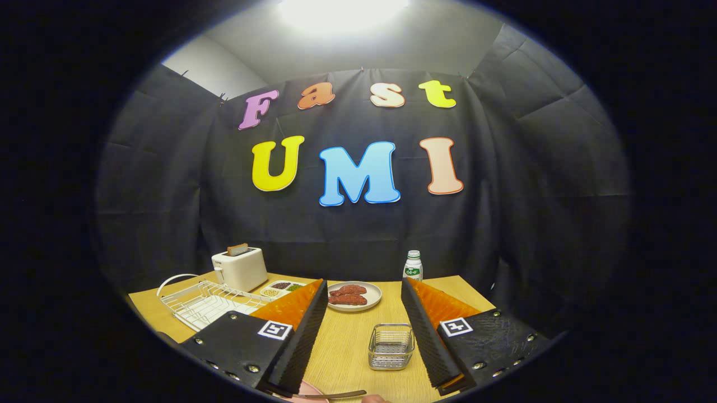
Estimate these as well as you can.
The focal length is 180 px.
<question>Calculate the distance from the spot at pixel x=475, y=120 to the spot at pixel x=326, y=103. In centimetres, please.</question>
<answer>Roughly 76.6 cm.</answer>
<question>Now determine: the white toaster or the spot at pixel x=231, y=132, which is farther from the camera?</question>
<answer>The spot at pixel x=231, y=132 lies farther out.</answer>
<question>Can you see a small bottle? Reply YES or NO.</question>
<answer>YES.</answer>
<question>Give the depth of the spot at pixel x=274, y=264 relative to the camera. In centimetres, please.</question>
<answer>I'd estimate 74.9 cm.</answer>
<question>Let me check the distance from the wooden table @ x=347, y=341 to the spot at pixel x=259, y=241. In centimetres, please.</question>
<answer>Just about 66.6 cm.</answer>
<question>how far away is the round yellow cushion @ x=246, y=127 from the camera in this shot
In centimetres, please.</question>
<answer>I can't answer that: there isn't a round yellow cushion in the photo.</answer>
